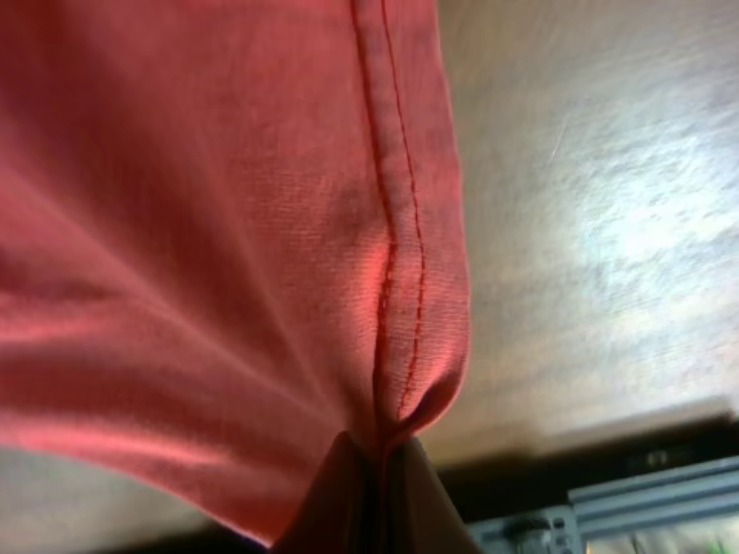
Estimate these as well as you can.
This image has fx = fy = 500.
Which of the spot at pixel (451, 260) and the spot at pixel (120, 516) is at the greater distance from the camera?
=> the spot at pixel (120, 516)
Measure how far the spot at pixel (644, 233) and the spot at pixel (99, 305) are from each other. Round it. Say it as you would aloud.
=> twenty-two centimetres
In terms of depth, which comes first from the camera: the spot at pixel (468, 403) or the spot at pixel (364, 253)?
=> the spot at pixel (364, 253)
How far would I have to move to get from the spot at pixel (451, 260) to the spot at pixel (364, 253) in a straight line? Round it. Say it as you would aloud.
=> three centimetres
